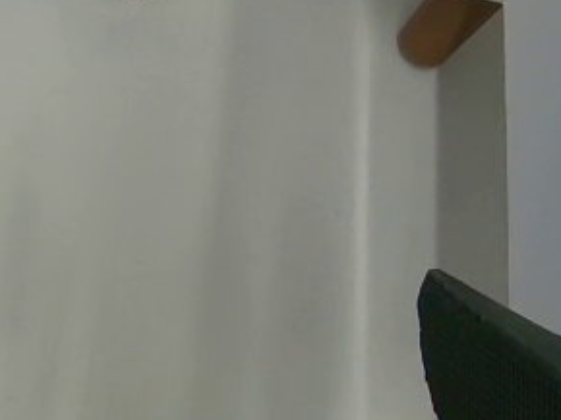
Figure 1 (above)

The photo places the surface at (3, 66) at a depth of 35.7cm.
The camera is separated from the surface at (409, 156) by 42.3cm.
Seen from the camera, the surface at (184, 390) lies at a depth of 34.5cm.
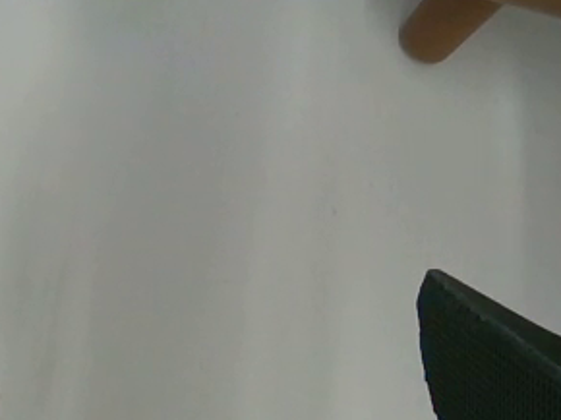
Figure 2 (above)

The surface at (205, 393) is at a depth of 34.3cm.
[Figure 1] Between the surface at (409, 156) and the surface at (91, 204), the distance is 17.6cm.
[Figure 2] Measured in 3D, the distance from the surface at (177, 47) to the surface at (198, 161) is 6.2cm.
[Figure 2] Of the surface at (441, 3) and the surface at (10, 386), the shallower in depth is the surface at (10, 386).
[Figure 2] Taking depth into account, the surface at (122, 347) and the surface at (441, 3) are 23.6cm apart.
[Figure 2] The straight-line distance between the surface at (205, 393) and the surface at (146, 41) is 17.6cm.
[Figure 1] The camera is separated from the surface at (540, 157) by 29.2cm.
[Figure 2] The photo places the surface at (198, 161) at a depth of 37.2cm.
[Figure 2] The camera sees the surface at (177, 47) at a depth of 38.4cm.
